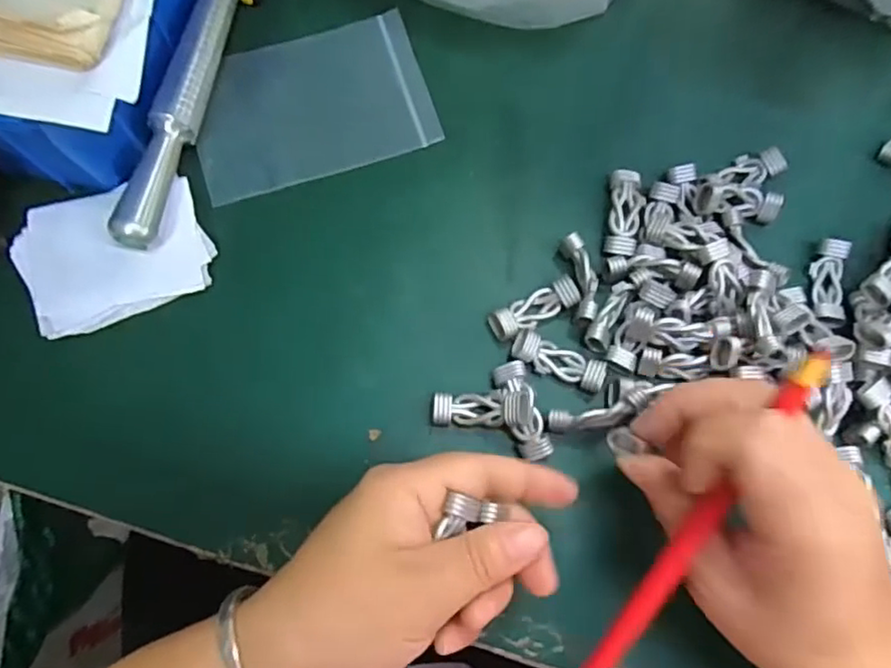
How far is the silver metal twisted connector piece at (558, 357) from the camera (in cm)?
28.7
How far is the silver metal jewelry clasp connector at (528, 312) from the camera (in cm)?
29.2
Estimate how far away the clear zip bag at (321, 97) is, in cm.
31.6
